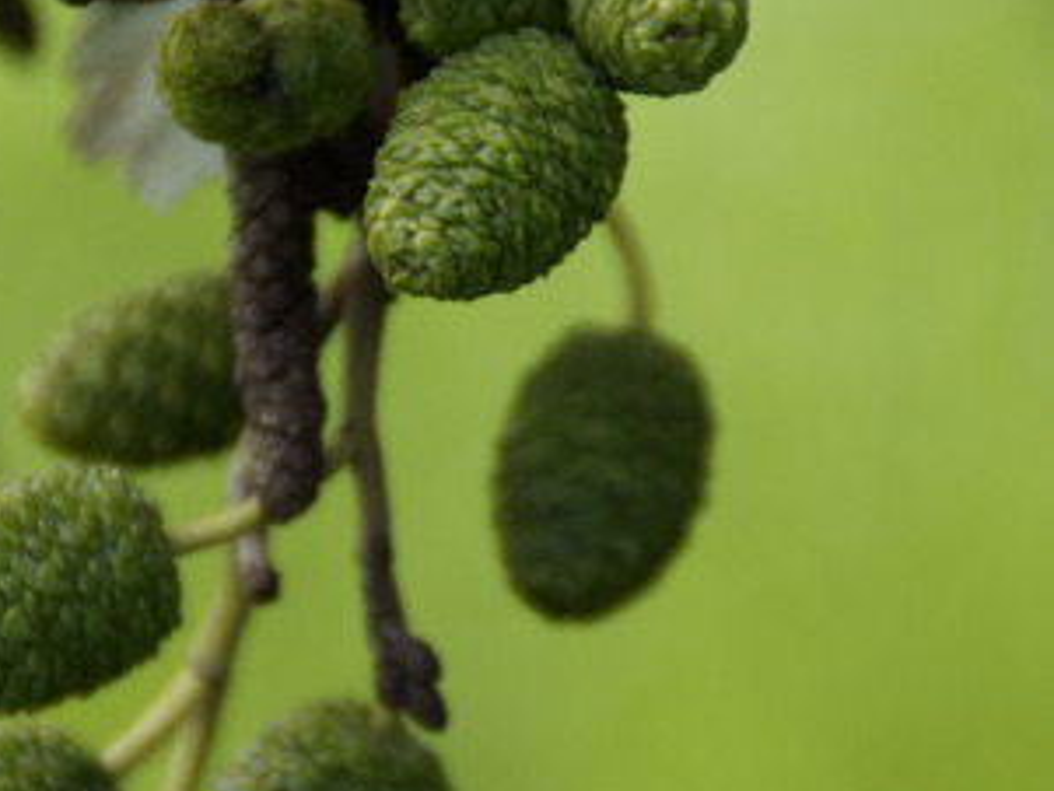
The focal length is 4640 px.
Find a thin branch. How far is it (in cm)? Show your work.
Location: (376, 523)
Edges: (355, 271), (421, 726)
Size in the image = √((421 − 355)² + (726 − 271)²) = 460 px
Physical size ≈ 2.5 cm
Distance from the camera = focal length × physical size / size in the image = 4640 × 2.5 / 460 = 25.2 cm
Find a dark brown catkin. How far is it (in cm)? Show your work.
Location: (274, 330)
Edges: (264, 159), (288, 516)
Size in the image = √((288 − 264)² + (516 − 159)²) = 358 px
Physical size ≈ 1.8 cm
Distance from the camera = focal length × physical size / size in the image = 4640 × 1.8 / 358 = 23.3 cm
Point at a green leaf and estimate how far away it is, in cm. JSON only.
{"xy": [131, 82], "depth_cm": 27.5}
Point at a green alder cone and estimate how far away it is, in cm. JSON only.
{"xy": [29, 589], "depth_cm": 23.1}
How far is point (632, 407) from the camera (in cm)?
27.3
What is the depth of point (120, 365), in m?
0.26
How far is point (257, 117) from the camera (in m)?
0.22
